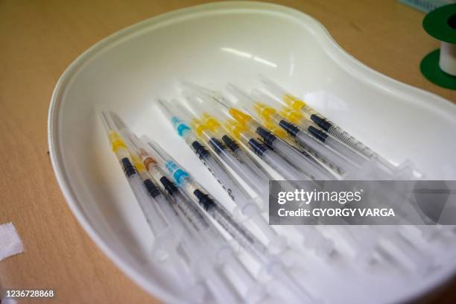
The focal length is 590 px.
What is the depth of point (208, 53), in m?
0.43
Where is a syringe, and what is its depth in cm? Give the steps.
Pixel: (147, 203)
Edges: (102, 112), (187, 280)
Size in the image = √((187 - 102)² + (280 - 112)²) = 188 px
Real size ≈ 10.4 cm
Distance from the camera = focal length · real size / size in the image = 590 · 10.4 / 188 = 32.6 cm
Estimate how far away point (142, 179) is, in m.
0.35
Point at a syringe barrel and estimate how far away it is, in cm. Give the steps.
Pixel: (239, 232)
Edges: (211, 206), (268, 259)
Size in the image = √((268 - 211)² + (259 - 206)²) = 78 px
Real size ≈ 4.1 cm
Distance from the camera = focal length · real size / size in the image = 590 · 4.1 / 78 = 31.0 cm
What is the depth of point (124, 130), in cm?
38.7
